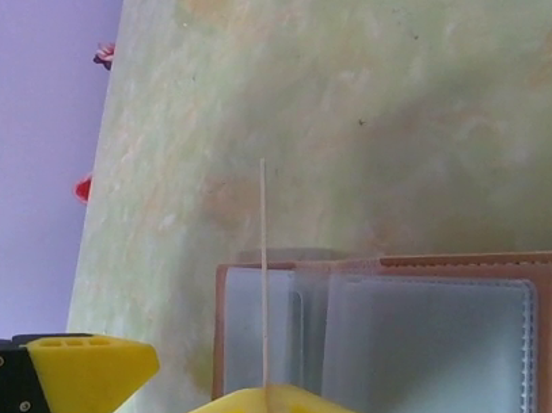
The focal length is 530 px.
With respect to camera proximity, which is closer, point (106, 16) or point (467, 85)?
point (467, 85)

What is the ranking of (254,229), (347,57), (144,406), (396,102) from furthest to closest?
(144,406), (254,229), (347,57), (396,102)

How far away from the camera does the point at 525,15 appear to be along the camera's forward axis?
0.123 metres

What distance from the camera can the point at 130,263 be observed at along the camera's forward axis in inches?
15.20

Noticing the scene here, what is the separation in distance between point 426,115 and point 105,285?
36.5 cm

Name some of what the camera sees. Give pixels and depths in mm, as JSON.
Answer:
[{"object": "card holder", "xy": [430, 341], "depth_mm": 121}, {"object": "credit cards", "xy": [281, 328], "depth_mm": 170}]

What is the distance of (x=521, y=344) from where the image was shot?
102mm

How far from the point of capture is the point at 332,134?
0.602 feet

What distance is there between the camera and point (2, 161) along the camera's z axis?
612mm

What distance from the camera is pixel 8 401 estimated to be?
23.9cm

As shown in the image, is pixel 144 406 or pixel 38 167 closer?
pixel 144 406

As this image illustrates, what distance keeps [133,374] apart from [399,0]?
8.37 inches

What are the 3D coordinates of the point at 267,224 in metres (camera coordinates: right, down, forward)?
(-0.003, 0.007, 0.213)

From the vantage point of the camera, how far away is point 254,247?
8.64 inches

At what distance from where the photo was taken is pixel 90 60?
665 millimetres

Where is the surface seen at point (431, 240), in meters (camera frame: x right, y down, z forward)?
(0.040, 0.009, 0.136)

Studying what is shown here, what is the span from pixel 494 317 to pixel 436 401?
0.025m

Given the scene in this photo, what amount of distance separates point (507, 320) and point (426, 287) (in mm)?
22
